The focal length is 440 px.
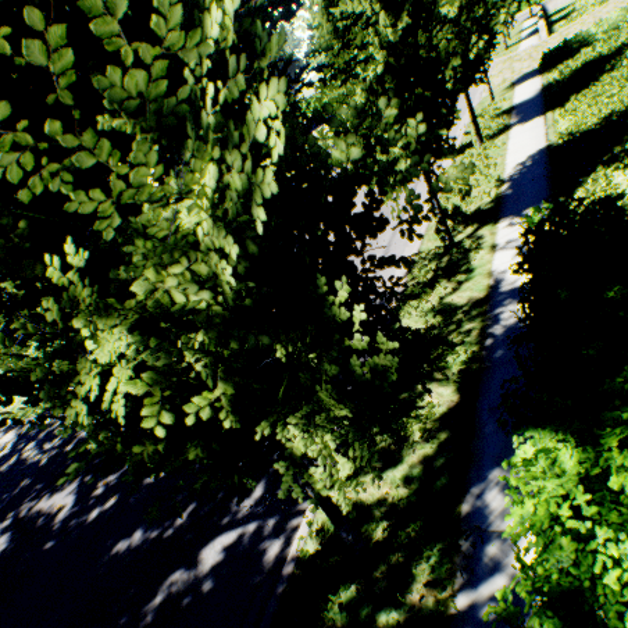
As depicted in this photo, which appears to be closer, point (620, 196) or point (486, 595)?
point (486, 595)

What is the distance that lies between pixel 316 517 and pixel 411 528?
140 cm

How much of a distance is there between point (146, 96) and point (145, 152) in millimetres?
182

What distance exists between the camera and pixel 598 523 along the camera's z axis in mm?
2724

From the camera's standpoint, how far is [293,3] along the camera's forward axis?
2377 mm

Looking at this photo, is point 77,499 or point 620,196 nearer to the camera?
point 620,196

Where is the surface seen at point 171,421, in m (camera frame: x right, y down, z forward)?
(-0.71, 0.55, 2.25)

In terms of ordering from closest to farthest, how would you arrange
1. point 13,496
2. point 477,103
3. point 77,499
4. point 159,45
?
1. point 159,45
2. point 77,499
3. point 13,496
4. point 477,103

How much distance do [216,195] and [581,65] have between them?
2235 centimetres

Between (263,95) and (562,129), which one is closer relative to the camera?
(263,95)

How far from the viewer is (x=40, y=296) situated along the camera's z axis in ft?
9.18

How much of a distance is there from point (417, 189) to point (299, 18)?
24.8ft

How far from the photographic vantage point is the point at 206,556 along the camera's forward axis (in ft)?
19.8

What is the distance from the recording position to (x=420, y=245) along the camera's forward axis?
11317 mm

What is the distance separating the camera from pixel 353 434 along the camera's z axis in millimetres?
1991

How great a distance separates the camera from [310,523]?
17.8ft

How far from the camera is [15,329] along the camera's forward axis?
2344 cm

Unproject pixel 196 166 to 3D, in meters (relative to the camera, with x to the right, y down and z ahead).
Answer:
(-0.44, -0.55, 1.81)

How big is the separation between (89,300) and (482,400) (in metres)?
5.22

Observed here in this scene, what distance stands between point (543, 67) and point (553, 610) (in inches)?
1033

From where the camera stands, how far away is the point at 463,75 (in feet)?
47.4

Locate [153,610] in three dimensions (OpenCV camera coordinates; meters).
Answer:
(-2.10, 3.92, 5.67)

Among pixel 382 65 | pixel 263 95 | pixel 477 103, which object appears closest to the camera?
pixel 263 95
